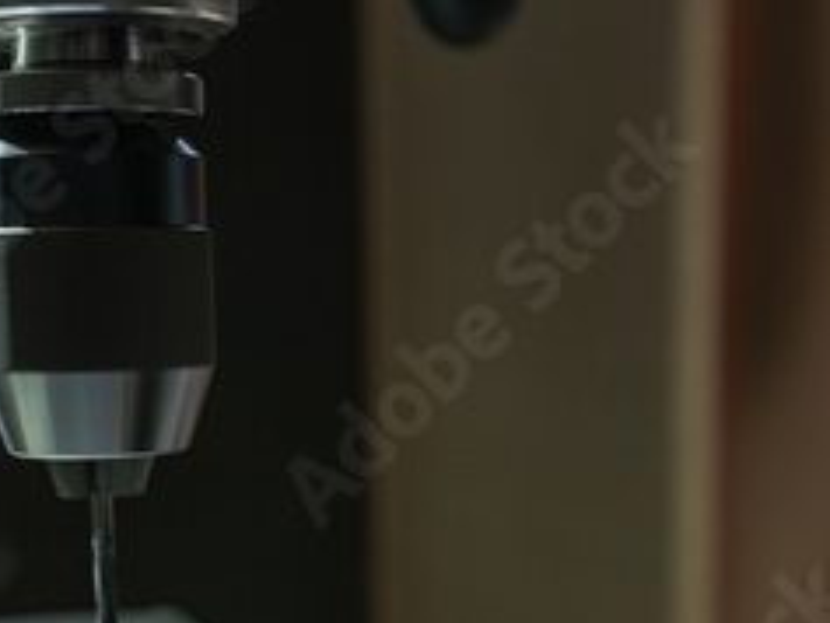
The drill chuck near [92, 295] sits 54.3 centimeters from the camera.
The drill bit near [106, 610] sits 61.1 centimeters from the camera.
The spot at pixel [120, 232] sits 54.3 centimeters from the camera.
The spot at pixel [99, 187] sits 54.3 centimeters from the camera.
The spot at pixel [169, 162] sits 55.0 centimeters from the camera.
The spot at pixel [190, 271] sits 55.4 centimeters from the camera.
